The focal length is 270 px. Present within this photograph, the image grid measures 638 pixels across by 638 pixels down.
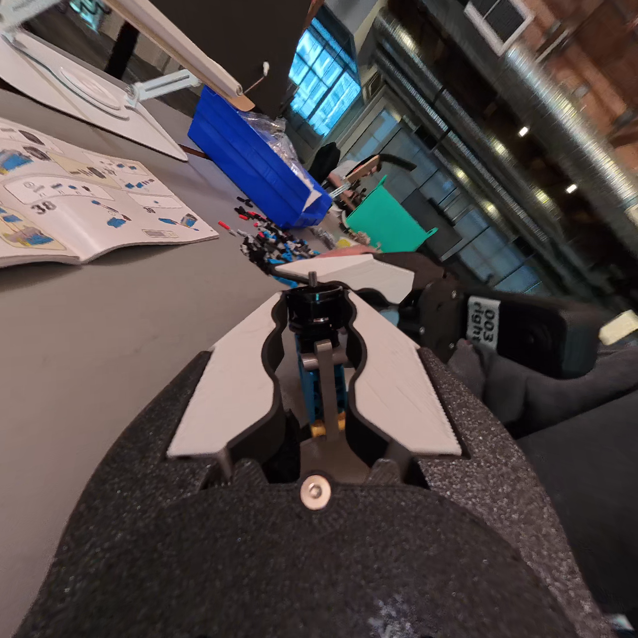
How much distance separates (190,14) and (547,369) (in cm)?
48.2

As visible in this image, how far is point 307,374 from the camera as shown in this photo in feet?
0.482

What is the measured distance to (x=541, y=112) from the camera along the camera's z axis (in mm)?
2742

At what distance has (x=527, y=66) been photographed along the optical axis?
8.463ft

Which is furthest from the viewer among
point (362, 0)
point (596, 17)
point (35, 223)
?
point (362, 0)

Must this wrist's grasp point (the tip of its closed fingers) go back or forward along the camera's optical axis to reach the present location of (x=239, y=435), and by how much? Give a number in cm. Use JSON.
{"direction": "back", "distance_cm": 8.7}

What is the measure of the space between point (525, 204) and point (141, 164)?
593.0 cm

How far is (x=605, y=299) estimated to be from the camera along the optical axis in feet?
15.242

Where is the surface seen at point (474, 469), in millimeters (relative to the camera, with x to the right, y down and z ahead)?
(34, 33, 59)

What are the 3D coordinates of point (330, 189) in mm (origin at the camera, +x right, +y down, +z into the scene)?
(97, -1061, 2200)

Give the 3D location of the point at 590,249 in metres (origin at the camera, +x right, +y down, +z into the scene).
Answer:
(4.484, -1.142, 4.413)

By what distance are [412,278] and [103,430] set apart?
0.200 metres

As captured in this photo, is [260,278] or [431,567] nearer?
[431,567]

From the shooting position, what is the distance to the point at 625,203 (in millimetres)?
2745

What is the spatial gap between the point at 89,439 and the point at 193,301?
0.134 m

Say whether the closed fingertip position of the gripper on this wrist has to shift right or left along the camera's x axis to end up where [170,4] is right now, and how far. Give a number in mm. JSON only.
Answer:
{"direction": "left", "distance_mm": 155}

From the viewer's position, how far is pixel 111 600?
0.129 ft

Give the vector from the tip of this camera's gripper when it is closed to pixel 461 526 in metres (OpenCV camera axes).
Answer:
(0.025, 0.051, -0.106)

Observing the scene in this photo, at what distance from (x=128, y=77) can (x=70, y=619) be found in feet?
12.017

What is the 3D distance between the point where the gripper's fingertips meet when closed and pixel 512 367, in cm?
34.7

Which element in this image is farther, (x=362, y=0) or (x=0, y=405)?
(x=362, y=0)

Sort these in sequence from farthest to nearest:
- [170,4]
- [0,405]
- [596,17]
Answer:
[596,17] → [170,4] → [0,405]

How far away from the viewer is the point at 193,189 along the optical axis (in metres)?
0.392

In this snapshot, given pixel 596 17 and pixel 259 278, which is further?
pixel 596 17

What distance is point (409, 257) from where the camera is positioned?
0.604 feet

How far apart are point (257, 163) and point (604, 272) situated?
624.4 cm

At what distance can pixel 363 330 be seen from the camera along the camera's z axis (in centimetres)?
10.4
